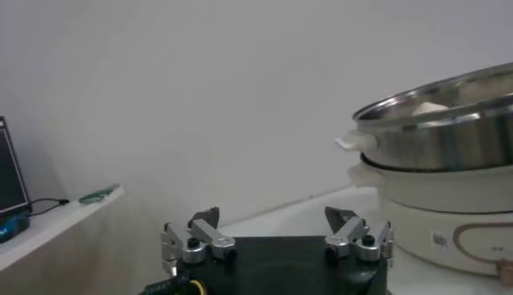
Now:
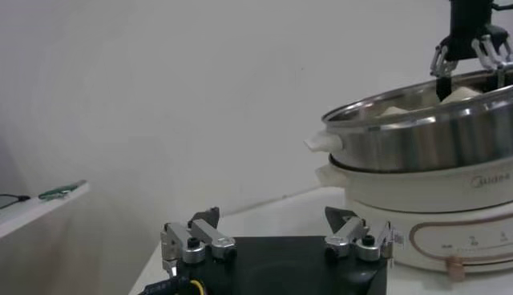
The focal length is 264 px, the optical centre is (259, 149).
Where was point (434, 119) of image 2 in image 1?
[478, 116]
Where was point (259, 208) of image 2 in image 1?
[286, 209]
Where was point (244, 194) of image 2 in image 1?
[271, 195]
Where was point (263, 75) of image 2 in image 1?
[287, 75]
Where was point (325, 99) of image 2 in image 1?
[352, 96]
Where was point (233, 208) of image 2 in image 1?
[261, 209]
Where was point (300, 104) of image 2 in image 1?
[326, 103]
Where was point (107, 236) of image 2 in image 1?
[140, 238]
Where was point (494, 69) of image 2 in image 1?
out of view
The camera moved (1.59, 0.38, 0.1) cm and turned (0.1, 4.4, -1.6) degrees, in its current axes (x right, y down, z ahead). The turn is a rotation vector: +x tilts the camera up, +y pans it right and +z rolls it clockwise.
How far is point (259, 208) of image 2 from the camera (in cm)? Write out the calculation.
In image 1: (286, 209)
Lens distortion: small
Corrected for the turn = (286, 209) rotated by (-0.1, -4.4, 1.6) degrees = (264, 210)
Parallax in x = 264 - 259 = 5 px, too small to triangulate
Depth ≈ 71.6 cm
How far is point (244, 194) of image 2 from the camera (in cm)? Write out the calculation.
In image 1: (271, 195)
Lens distortion: small
Corrected for the turn = (271, 195) rotated by (-0.1, -4.4, 1.6) degrees = (249, 195)
Parallax in x = 249 - 244 = 5 px, too small to triangulate
Depth ≈ 73.5 cm
